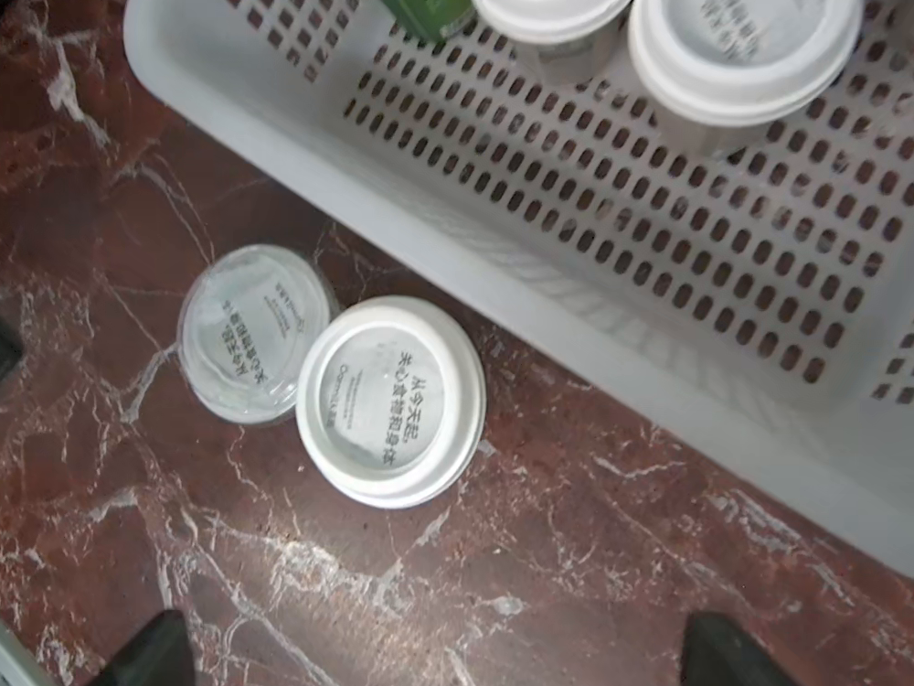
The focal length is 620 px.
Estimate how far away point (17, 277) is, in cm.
37.9
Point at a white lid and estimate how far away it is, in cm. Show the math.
Location: (390, 407)
Endpoints: (303, 388), (483, 417)
Apparent span = √((483 - 303)² + (417 - 388)²) = 182 px
Actual span ≈ 6.8 cm
Depth = focal length · actual span / apparent span = 620 · 6.8 / 182 = 23.2 cm
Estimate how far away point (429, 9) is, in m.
0.290
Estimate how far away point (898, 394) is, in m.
0.221
